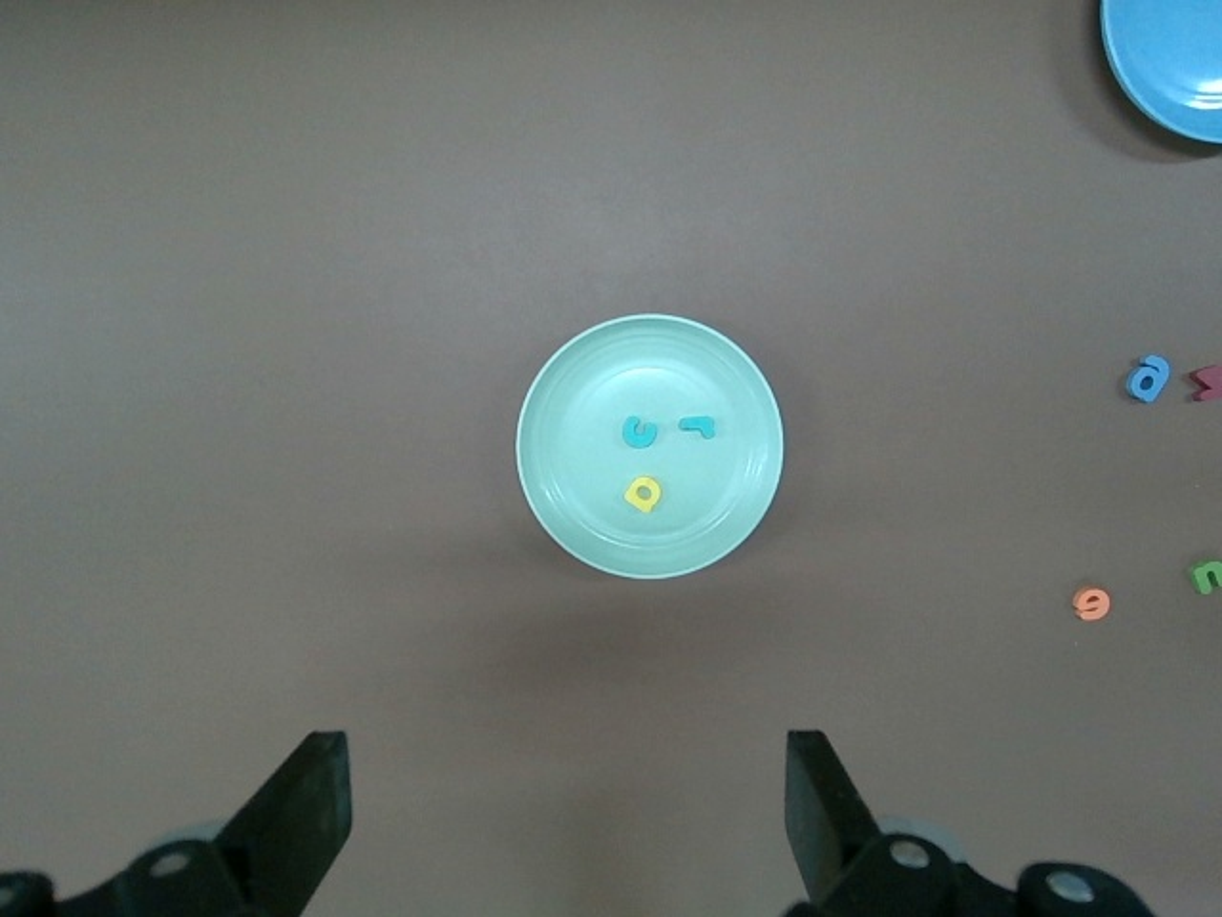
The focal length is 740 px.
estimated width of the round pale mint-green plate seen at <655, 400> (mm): 196
